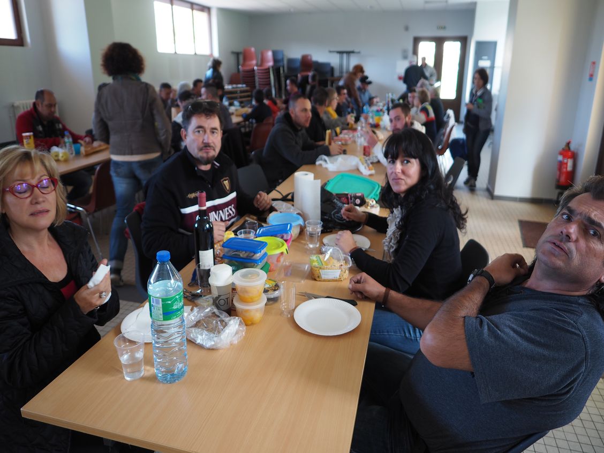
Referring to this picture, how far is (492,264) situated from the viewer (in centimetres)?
140

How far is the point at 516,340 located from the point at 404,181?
103 centimetres

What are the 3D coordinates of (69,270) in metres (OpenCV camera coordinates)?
(-0.77, 0.15, 1.46)

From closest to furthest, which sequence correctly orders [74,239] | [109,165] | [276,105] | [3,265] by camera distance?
[3,265] → [74,239] → [109,165] → [276,105]

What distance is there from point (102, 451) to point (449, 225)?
4.87 ft

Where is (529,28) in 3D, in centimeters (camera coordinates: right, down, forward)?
(243, -211, 468)

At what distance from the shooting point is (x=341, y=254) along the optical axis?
187cm

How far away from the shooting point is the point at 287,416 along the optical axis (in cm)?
105

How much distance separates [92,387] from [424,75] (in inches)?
393

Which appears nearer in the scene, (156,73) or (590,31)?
(590,31)

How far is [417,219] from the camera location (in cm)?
181

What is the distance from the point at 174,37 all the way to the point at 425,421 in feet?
36.1

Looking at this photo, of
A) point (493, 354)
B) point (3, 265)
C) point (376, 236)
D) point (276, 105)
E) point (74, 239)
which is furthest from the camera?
point (276, 105)

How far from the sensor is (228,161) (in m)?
2.45

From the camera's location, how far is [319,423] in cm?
103

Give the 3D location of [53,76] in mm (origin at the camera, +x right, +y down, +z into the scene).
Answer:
(-3952, -2383, 6980)

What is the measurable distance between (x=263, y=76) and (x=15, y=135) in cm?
702

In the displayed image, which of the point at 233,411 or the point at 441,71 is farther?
the point at 441,71

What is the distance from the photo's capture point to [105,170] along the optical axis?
140 inches

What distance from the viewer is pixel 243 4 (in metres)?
11.2

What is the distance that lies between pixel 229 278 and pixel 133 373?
39cm

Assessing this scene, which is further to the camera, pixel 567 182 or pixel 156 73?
pixel 156 73

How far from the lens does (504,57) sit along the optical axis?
5.30 metres
